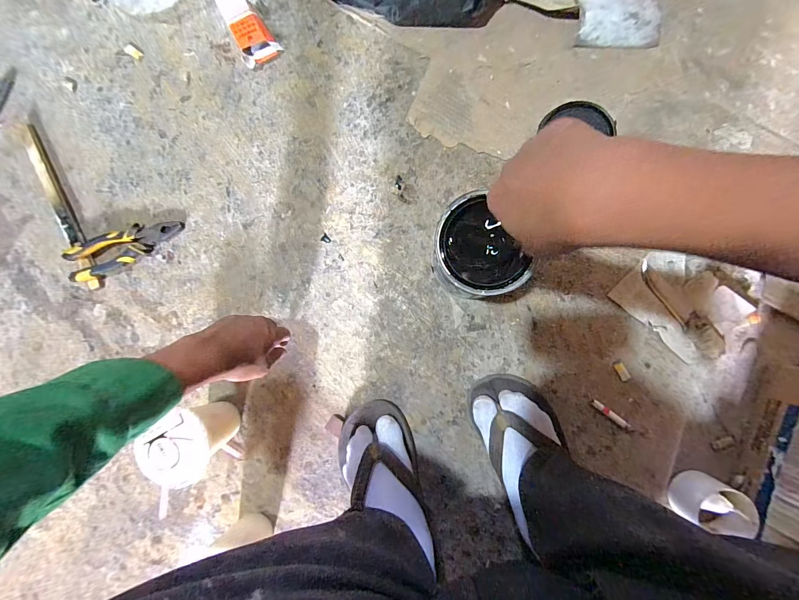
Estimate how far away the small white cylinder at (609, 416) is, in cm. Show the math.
Opposite edges: (591, 400), (630, 429)
Real size across the view: about 6.5 cm
Apparent size = sqrt((630 - 591)^2 + (429 - 400)^2) = 49 px
Focal length: about 340 px
Distance from the camera = focal length * real size / apparent size = 340 * 6.5 / 49 = 45.1 cm
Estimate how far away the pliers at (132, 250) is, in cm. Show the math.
Opposite edges: (69, 275), (185, 224)
Real size across the view: about 19.1 cm
Apparent size = sqrt((185 - 69)^2 + (275 - 224)^2) = 127 px
Distance from the camera = focal length * real size / apparent size = 340 * 19.1 / 127 = 51.1 cm
